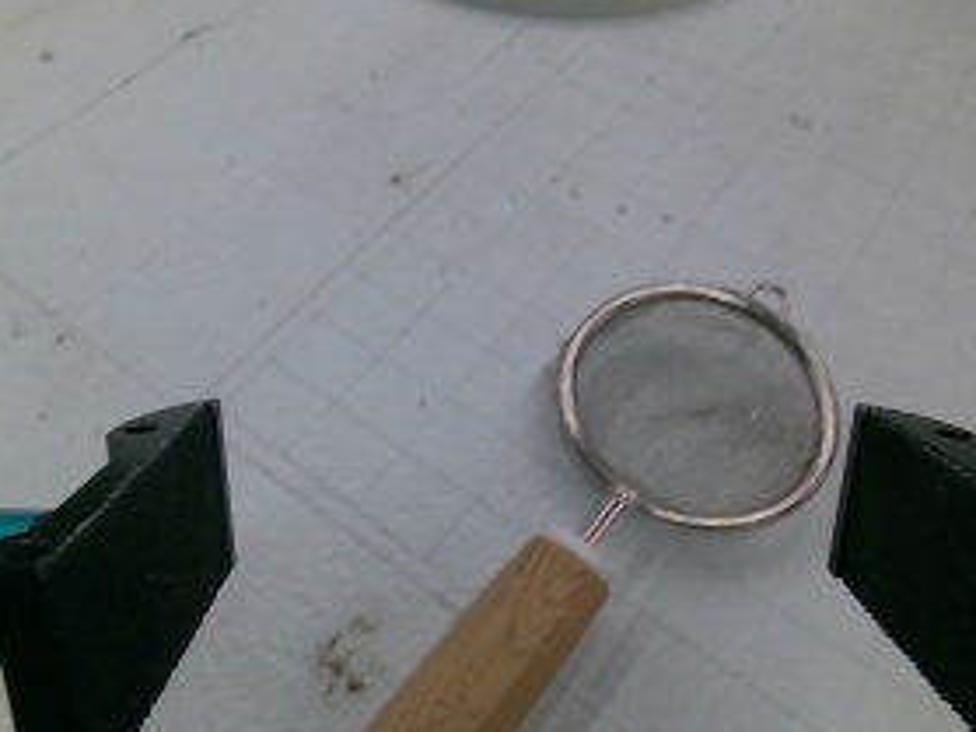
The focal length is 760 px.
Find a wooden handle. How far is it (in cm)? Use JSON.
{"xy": [470, 684], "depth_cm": 15.0}
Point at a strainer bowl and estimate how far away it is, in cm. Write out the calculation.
Location: (697, 408)
Edge pixels: (560, 421), (831, 391)
Apparent span = √((831 − 560)² + (421 − 391)²) = 273 px
Physical span ≈ 7.5 cm
Depth = focal length × physical span ÷ apparent span = 760 × 7.5 ÷ 273 = 20.9 cm
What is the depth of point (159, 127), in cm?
26.9
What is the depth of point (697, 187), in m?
0.26
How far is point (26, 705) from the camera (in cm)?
6.9
